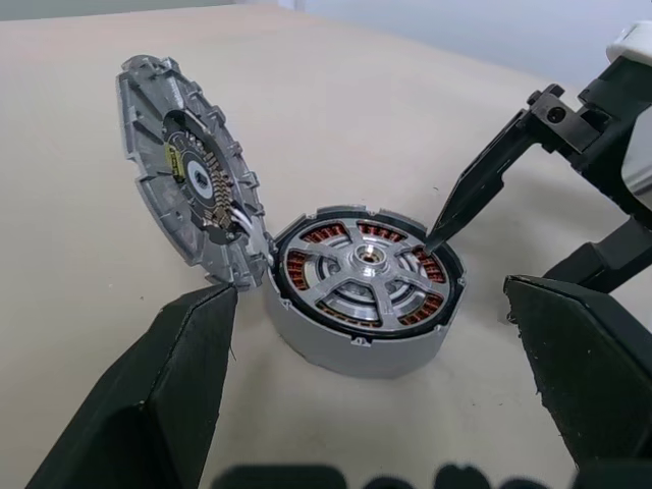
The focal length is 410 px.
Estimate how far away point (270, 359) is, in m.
0.157
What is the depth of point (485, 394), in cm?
16.2
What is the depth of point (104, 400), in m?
0.059
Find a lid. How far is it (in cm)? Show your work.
Location: (196, 182)
Endpoints: (131, 58), (252, 286)
Apparent size = sqrt((252 - 131)**2 + (286 - 58)**2) = 258 px
Physical size ~ 8.4 cm
Distance = focal length * physical size / apparent size = 410 * 8.4 / 258 = 13.3 cm
